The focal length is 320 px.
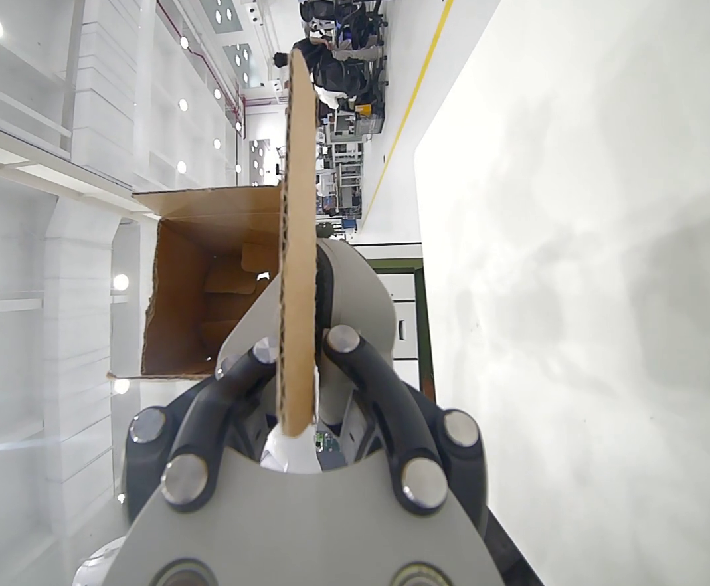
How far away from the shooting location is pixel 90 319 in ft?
13.213

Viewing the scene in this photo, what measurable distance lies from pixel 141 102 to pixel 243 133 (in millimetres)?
2216

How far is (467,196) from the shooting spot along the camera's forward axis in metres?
0.438

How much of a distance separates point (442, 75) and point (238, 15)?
582.0 centimetres

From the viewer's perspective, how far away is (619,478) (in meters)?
0.234

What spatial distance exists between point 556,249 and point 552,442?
17.6 cm

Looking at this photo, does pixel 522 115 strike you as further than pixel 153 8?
No

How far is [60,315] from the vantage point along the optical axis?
3.596 metres

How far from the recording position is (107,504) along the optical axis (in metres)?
3.970

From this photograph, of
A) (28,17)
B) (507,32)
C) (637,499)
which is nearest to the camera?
(637,499)

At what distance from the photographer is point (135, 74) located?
4.132 meters

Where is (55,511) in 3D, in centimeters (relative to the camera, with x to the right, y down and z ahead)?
(-358.1, 267.9, 336.8)

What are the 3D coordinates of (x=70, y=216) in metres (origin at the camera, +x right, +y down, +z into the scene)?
(-3.834, -0.996, 3.662)

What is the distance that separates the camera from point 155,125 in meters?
4.683

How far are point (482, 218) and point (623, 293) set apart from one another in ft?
0.681

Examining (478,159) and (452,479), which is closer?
(452,479)

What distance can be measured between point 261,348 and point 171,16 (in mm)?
7598

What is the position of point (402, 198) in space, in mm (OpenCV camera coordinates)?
(449, -922, 3074)

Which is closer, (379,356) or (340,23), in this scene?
(379,356)

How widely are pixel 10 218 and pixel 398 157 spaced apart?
4.602 m

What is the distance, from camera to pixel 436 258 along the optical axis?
582 mm

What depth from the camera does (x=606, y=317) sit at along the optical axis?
9.23 inches

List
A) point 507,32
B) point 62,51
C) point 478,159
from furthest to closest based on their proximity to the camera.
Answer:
point 62,51 > point 478,159 > point 507,32
